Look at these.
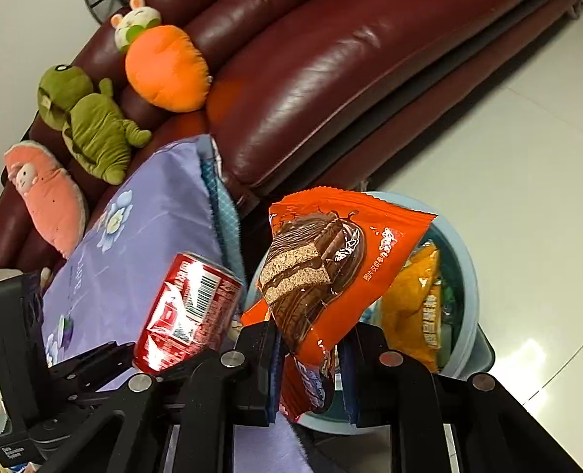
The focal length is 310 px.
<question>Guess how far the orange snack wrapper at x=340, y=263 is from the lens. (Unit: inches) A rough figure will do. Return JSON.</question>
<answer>{"answer_in": 3}</answer>
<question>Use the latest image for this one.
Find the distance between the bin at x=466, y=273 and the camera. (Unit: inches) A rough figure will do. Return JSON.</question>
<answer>{"answer_in": 8}</answer>
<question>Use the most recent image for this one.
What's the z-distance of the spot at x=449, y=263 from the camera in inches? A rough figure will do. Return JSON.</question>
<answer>{"answer_in": 10}</answer>
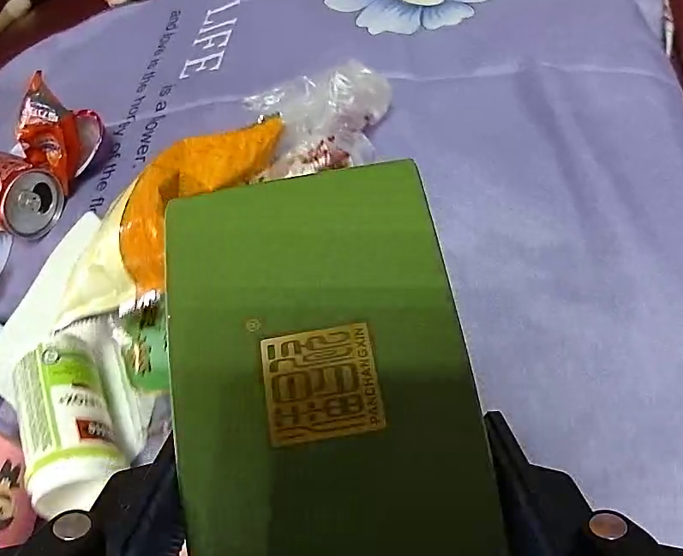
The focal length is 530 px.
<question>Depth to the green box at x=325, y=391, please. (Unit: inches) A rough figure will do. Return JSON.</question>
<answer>{"answer_in": 4}</answer>
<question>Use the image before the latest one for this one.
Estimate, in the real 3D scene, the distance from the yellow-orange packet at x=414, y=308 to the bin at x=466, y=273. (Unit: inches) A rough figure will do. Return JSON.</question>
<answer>{"answer_in": 2}</answer>
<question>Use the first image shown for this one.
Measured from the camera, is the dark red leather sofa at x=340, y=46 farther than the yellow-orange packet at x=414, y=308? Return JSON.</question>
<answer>{"answer": true}</answer>
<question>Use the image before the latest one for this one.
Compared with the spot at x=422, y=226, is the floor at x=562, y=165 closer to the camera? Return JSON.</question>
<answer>{"answer": false}</answer>
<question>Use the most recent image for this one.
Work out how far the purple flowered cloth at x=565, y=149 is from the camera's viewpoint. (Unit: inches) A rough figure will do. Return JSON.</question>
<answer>{"answer_in": 10}</answer>
